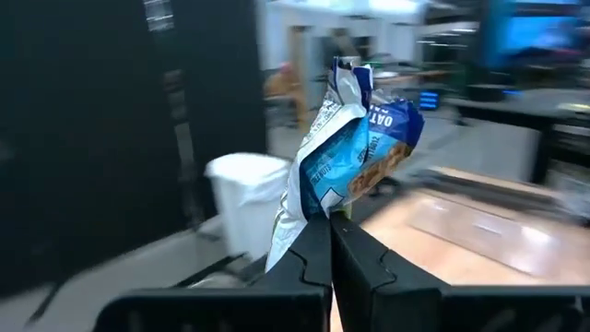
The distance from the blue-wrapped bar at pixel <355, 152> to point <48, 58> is 1.84 m.
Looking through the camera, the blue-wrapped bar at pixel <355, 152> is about 0.10 m away.
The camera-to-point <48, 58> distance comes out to 1.39 m.
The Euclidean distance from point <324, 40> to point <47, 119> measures 3.92 m.
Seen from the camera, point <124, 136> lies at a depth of 1.67 m.
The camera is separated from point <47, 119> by 1.48 m.
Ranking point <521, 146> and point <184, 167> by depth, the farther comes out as point <184, 167>.
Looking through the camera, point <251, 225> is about 1.67 m away.
